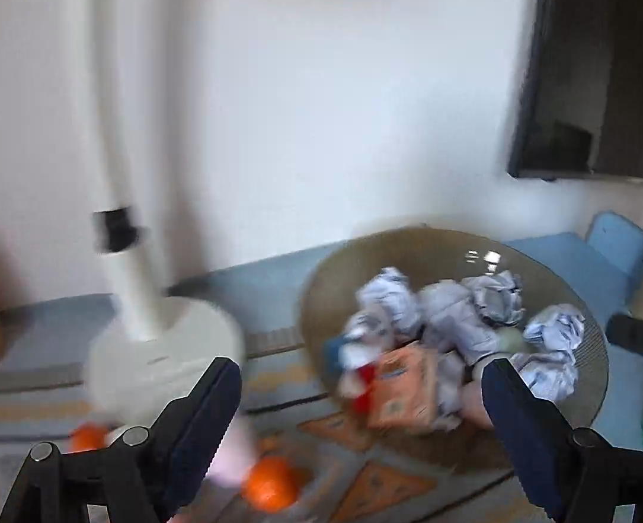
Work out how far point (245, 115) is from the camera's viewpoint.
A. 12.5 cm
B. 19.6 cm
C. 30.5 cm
C
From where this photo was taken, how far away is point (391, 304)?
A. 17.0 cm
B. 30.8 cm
B
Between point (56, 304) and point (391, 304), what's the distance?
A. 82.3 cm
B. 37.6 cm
B
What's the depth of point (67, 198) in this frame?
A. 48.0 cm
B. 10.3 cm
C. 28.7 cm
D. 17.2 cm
C
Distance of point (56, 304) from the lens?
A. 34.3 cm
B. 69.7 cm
A
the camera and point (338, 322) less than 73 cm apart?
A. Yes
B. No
A
